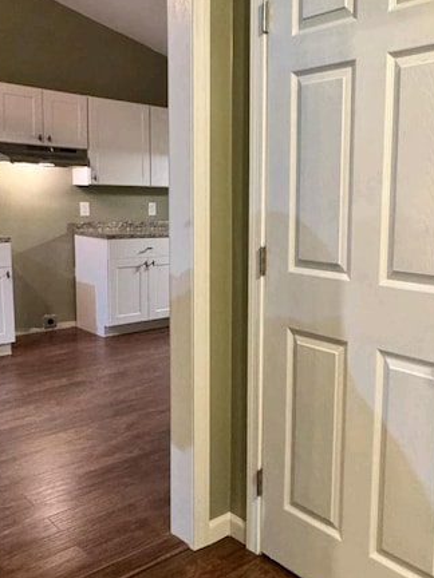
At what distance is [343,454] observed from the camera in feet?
5.44

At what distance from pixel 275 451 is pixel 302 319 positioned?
47 centimetres

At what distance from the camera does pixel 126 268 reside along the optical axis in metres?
5.09

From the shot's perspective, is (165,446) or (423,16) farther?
(165,446)

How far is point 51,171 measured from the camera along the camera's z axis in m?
5.27

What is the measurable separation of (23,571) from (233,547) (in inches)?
26.8

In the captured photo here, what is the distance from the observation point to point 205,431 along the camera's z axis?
6.62ft

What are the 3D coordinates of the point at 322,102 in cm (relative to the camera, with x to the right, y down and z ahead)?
(29, -52, 157)

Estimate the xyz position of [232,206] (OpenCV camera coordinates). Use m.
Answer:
(0.06, -0.28, 1.95)

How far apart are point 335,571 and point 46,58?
187 inches

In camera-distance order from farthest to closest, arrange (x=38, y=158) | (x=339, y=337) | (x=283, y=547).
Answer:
(x=38, y=158), (x=283, y=547), (x=339, y=337)

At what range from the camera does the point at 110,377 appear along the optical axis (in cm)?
406

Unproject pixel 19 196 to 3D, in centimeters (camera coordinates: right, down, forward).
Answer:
(-161, -79, 512)

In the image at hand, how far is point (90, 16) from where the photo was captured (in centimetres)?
526

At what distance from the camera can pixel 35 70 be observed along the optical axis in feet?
16.6

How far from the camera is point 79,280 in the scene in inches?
213

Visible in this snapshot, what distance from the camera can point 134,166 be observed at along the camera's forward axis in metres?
5.51

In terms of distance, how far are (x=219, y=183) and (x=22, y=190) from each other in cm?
363

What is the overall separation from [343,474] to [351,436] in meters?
0.12

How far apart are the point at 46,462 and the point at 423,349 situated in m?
2.01

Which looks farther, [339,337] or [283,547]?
[283,547]

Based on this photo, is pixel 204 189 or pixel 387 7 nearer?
pixel 387 7

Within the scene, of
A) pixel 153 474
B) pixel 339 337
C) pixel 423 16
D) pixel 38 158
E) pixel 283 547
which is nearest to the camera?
pixel 423 16
